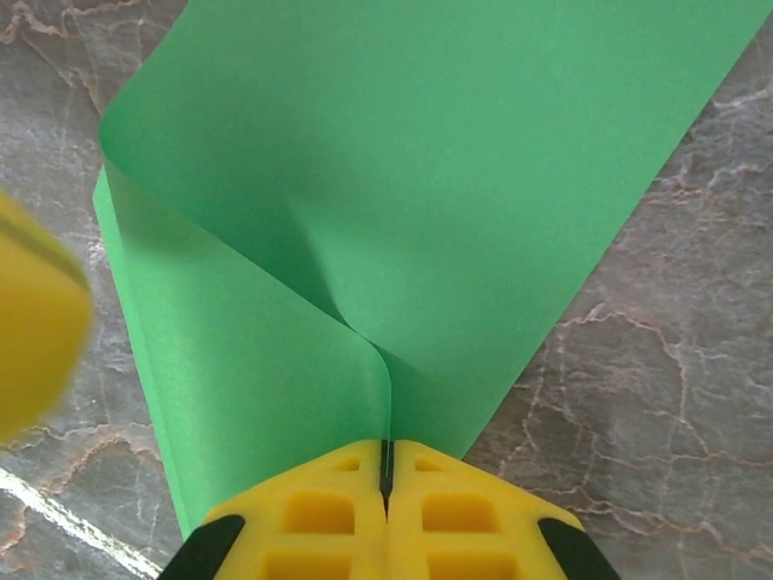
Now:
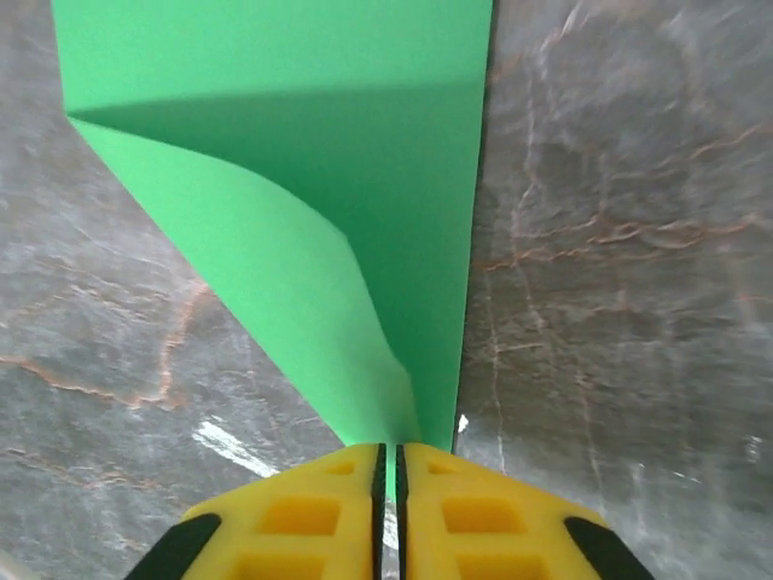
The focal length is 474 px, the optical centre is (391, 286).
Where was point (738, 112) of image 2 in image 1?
[710, 436]
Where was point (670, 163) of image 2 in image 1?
[650, 460]
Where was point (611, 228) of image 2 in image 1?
[588, 501]
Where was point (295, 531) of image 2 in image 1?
on the gripper
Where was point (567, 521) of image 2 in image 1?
on the gripper
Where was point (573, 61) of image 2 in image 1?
[588, 346]
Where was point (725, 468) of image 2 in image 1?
out of view
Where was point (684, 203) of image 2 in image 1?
[654, 497]
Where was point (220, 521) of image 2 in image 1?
on the gripper
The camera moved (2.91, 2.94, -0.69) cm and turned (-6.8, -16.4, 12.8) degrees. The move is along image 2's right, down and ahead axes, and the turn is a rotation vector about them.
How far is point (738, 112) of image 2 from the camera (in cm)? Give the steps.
Same point in image 1: (710, 436)
Lens distortion: small
Without the rotation = (710, 436) rotated by (6.8, 16.4, -12.8) degrees = (978, 300)
Parallax in x = 978 - 738 = 240 px
Pixels from centre = 978 - 391 = 587 px
Depth = (focal length · move right - pixels from centre · move ahead) / parallax = (474 · 2.91 - 587 · (-0.69)) / 240 = (1379.34 - (-405.03)) / 240 = 1784.37 / 240 = 7.4 cm
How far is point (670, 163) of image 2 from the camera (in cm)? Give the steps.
Same point in image 1: (650, 460)
Lens distortion: small
Without the rotation = (650, 460) rotated by (6.8, 16.4, -12.8) degrees = (888, 342)
Parallax in x = 888 - 670 = 218 px
Pixels from centre = 888 - 391 = 497 px
Depth = (focal length · move right - pixels from centre · move ahead) / parallax = (474 · 2.91 - 497 · (-0.69)) / 218 = (1379.34 - (-342.93)) / 218 = 1722.27 / 218 = 7.9 cm
